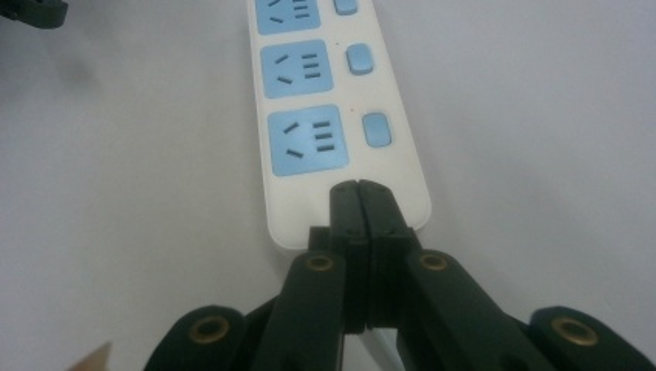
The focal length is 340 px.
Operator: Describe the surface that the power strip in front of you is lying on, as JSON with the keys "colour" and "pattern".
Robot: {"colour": "white or pale grey", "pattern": "plain"}
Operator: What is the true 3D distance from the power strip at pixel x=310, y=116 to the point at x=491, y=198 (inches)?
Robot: 4.0 inches
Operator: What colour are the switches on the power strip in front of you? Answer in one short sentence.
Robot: The switches are light blue.
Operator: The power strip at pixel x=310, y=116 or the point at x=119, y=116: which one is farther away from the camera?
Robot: The point at x=119, y=116
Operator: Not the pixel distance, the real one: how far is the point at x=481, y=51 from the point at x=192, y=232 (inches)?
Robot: 8.0 inches
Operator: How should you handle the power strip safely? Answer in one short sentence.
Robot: Grip it by the sides of its casing, keeping your fingers out of the socket slots and off the switches.
